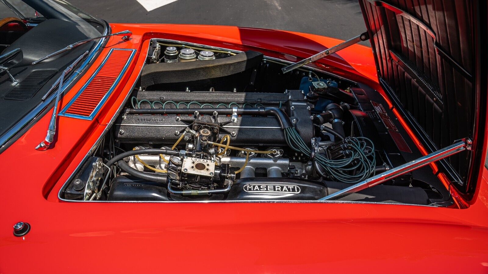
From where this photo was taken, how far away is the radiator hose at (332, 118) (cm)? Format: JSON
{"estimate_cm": 160.1}
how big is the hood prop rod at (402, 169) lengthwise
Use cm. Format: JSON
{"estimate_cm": 47.3}
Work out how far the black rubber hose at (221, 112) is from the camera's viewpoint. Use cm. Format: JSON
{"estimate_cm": 150.0}
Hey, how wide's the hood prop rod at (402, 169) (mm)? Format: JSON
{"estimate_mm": 23}
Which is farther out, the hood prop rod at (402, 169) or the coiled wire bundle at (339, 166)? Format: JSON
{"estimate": "coiled wire bundle"}
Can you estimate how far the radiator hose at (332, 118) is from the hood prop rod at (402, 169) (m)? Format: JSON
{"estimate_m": 0.473}
